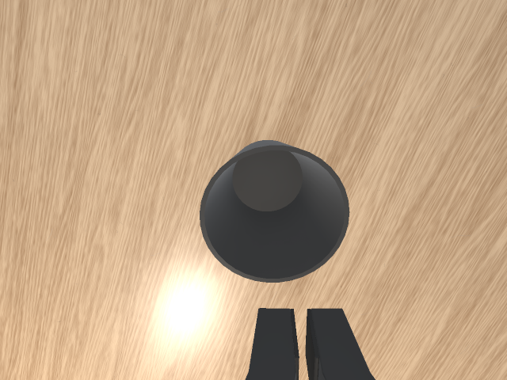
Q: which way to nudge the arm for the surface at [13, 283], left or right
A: left
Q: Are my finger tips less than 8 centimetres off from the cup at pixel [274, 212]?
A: No.
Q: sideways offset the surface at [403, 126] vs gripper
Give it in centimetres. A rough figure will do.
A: right by 10
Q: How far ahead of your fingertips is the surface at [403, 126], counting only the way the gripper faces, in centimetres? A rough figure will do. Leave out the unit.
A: 20
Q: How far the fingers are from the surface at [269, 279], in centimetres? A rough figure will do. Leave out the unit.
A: 12
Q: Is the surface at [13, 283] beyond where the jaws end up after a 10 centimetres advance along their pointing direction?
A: Yes.
